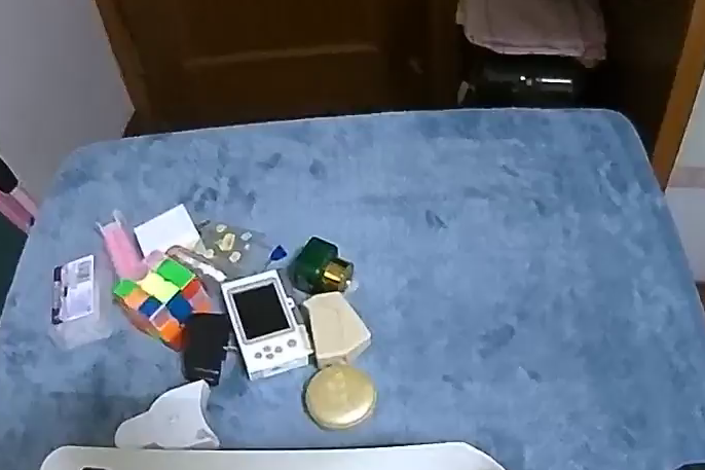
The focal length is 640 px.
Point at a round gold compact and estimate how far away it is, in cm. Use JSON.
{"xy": [338, 395], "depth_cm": 46.3}
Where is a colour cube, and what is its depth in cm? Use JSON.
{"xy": [168, 297], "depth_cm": 48.0}
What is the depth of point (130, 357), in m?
0.509
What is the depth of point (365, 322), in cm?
51.7
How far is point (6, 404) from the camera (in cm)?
48.4
